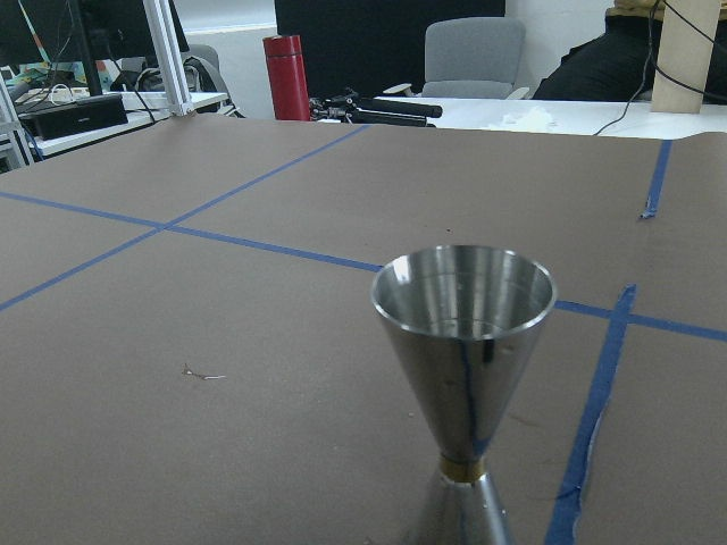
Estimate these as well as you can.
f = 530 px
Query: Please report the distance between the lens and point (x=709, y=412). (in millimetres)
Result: 246 mm.
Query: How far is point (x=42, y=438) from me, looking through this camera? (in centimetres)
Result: 27 cm.
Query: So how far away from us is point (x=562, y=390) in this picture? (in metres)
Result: 0.27 m.
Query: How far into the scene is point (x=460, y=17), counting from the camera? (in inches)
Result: 91 in.
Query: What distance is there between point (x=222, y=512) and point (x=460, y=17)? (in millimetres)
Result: 2469 mm.
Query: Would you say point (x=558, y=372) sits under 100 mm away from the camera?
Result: No.
